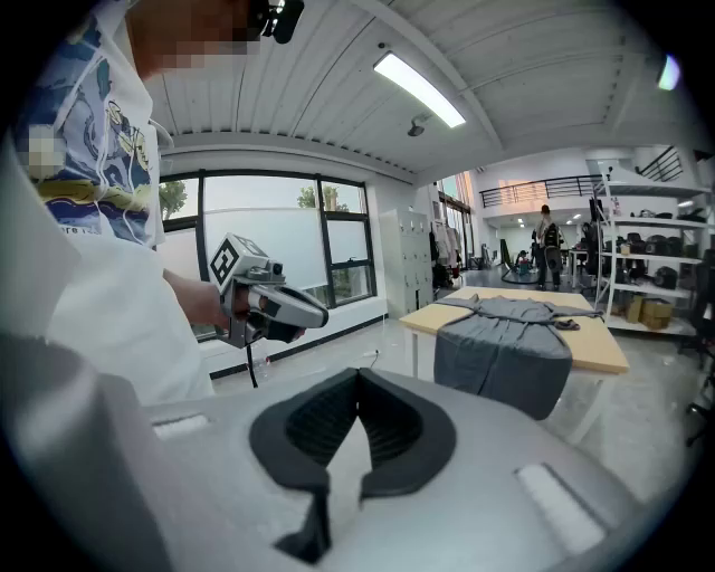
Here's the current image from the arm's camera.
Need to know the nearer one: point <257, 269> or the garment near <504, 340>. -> The nearer one is point <257, 269>.
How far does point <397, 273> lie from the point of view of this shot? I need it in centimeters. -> Around 273.1 centimeters.
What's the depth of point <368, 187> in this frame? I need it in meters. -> Roughly 2.869 meters from the viewpoint.
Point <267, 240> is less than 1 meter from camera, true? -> no
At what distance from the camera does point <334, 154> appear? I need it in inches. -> Maybe 83.4 inches.
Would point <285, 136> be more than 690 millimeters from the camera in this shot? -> yes
